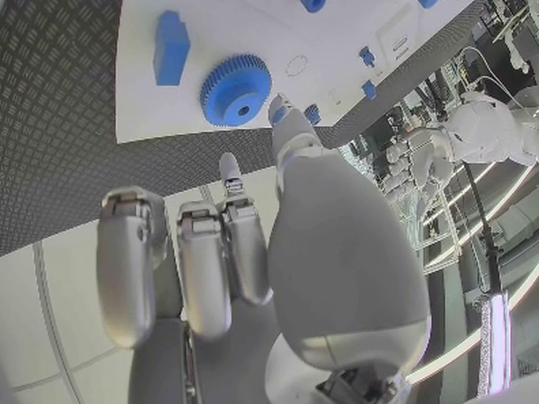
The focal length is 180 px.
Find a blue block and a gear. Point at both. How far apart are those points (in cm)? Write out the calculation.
Blue block: at (170, 45), depth ≈ 6.3 cm
Gear: at (236, 90), depth ≈ 12.8 cm
Gap across the image ≈ 1.5 cm
Depth gap = 12.8 - 6.3 = 6.5 cm
Straight-line distance = sqrt(gap across the image^2 + depth gap^2) = sqrt(1.5^2 + 6.5^2) = 6.7 cm
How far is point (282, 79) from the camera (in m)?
0.177
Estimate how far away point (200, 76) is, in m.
0.117
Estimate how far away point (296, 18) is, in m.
0.114
